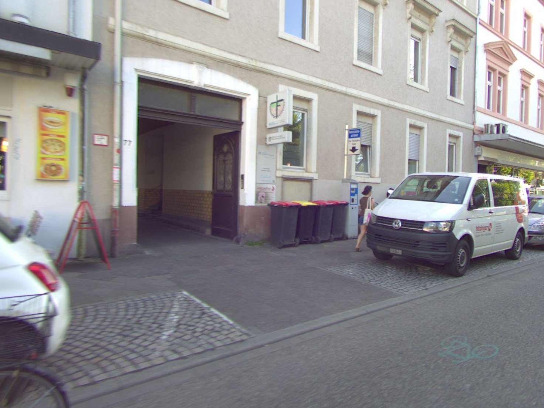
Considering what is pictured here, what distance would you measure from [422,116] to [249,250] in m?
9.20

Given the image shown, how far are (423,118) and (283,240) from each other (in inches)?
324

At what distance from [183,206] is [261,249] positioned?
4.96m

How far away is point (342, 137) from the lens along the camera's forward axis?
10854 mm

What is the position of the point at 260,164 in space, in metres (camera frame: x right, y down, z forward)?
(-0.30, -0.94, 9.15)

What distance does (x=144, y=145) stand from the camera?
15.5 meters

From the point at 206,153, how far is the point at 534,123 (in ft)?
64.1

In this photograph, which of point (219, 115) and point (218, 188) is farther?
point (218, 188)

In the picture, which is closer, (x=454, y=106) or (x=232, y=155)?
(x=232, y=155)

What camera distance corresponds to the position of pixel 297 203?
871 cm

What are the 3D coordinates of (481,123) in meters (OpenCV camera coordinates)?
(9.57, -3.53, 16.38)

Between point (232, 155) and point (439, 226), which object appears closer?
point (439, 226)

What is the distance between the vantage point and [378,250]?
7830 millimetres

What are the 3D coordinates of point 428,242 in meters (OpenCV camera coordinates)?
(2.76, 0.65, 6.42)

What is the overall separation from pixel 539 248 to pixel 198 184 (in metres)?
9.92

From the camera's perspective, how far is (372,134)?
39.5 ft

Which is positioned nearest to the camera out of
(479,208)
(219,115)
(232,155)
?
(479,208)

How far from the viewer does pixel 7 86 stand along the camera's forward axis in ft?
20.4

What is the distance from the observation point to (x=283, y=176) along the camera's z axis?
9.61 metres

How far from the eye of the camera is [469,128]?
15718 millimetres

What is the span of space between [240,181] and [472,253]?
17.6 feet

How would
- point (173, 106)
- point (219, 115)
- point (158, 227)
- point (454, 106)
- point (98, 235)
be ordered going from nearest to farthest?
point (98, 235), point (173, 106), point (219, 115), point (158, 227), point (454, 106)

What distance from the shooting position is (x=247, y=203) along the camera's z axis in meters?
8.99
